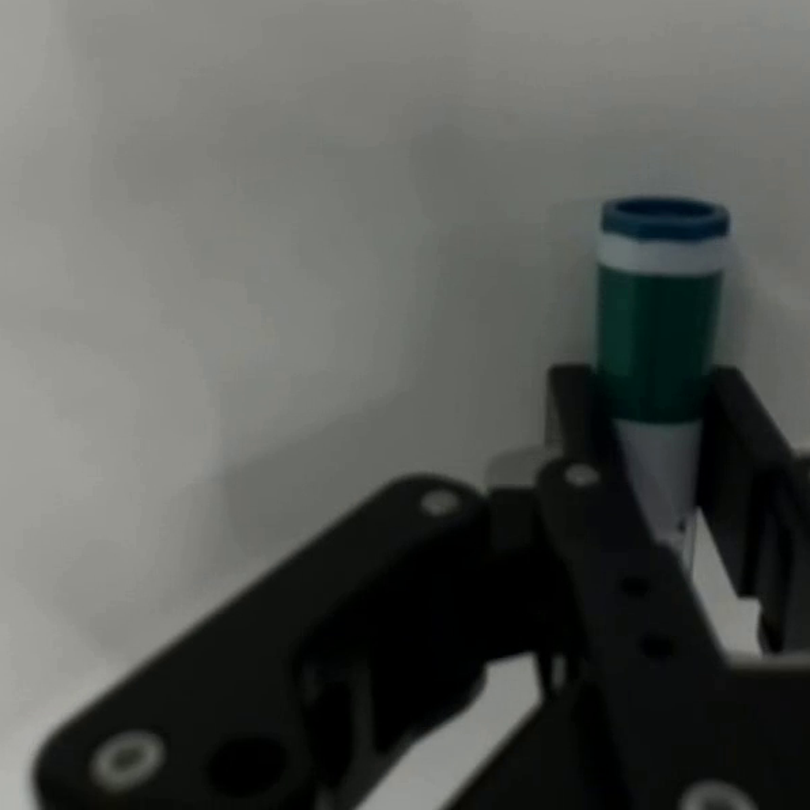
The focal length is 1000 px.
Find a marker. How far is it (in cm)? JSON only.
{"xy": [662, 234], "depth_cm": 14.8}
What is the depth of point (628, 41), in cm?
15.6
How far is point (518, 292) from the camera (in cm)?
17.0
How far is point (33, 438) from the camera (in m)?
0.177
